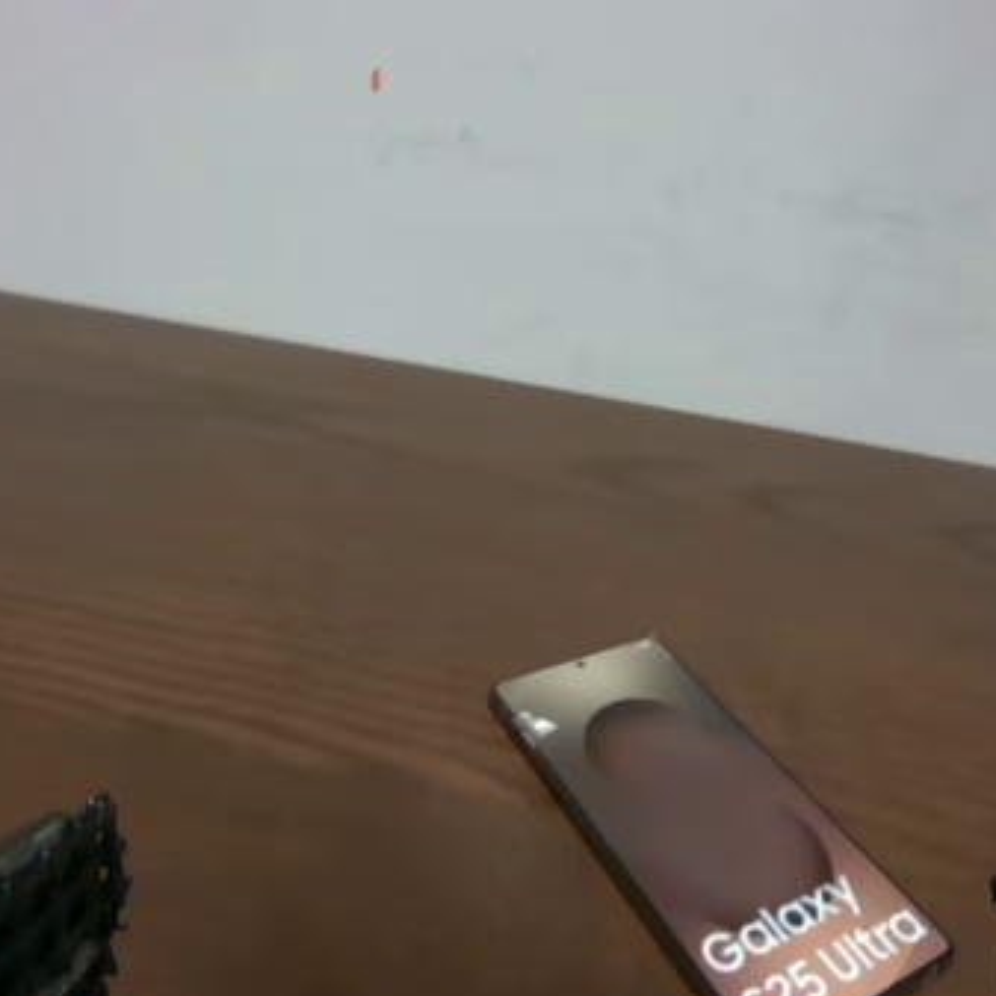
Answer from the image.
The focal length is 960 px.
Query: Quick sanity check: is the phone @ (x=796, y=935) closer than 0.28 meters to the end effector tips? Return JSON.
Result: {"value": true}
